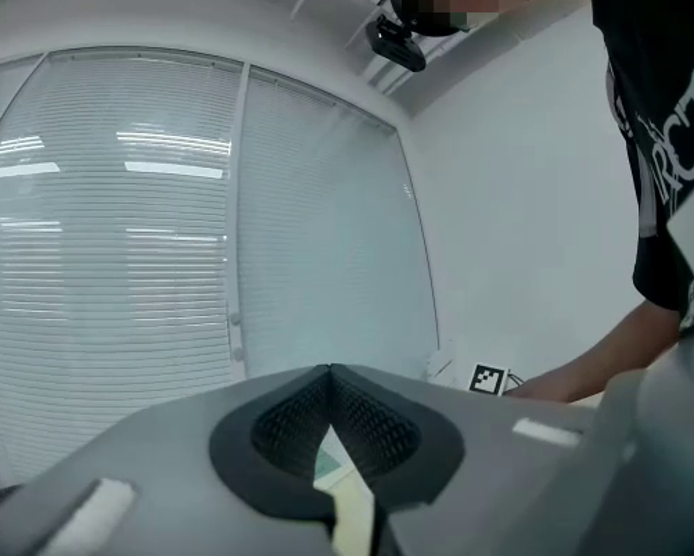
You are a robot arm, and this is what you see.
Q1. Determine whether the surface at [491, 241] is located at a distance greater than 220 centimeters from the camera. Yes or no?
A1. no

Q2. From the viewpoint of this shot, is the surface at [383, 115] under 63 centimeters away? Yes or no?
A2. no

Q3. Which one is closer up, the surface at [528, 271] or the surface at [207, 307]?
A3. the surface at [207, 307]

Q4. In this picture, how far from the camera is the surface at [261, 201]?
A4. approx. 69.2 centimeters

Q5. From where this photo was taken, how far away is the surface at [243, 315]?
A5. approx. 59.7 centimeters

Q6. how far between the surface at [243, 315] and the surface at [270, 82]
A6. approx. 115.8 centimeters

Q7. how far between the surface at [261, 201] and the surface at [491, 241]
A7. approx. 118.4 centimeters

